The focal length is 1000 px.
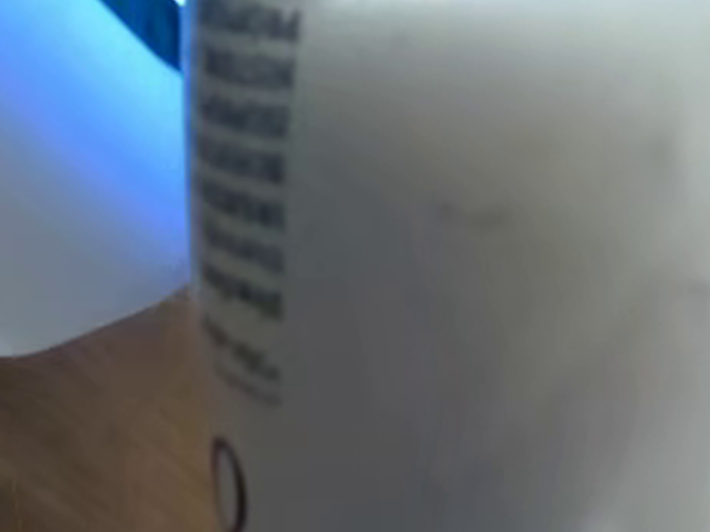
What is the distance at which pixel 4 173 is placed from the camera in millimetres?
117

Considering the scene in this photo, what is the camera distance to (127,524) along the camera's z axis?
17.7 cm

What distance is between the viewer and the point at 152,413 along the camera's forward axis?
0.185 meters

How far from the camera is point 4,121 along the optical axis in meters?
0.114

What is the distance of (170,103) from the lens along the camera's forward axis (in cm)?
11.9

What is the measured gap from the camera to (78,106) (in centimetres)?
11.6

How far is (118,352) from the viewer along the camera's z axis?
0.182 m

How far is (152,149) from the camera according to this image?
12.0 centimetres

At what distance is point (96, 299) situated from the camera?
133mm
